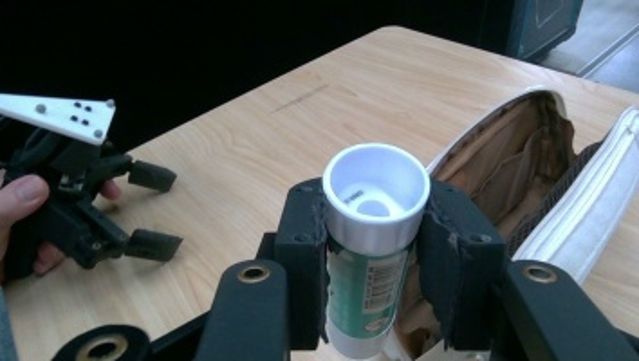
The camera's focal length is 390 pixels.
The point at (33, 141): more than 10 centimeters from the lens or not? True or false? true
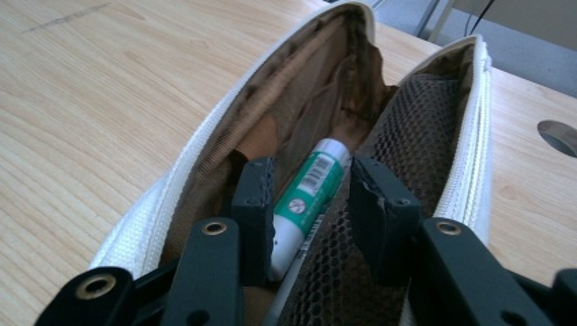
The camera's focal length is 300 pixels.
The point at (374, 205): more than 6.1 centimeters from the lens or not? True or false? true
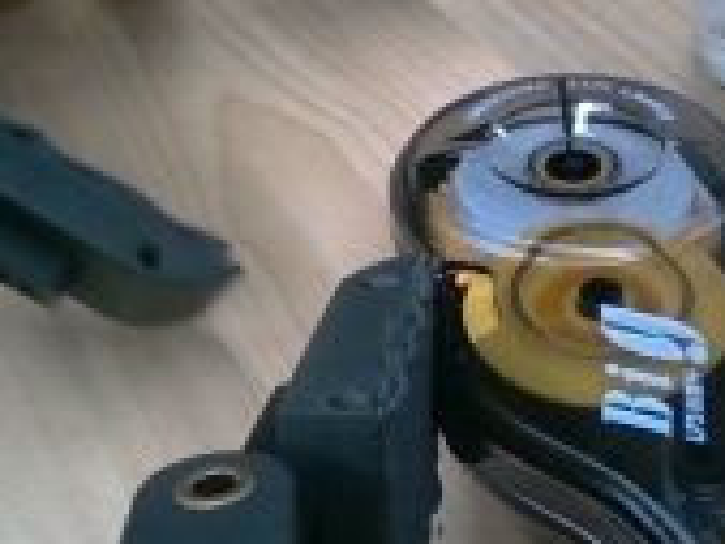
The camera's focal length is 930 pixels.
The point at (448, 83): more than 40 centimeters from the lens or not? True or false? false
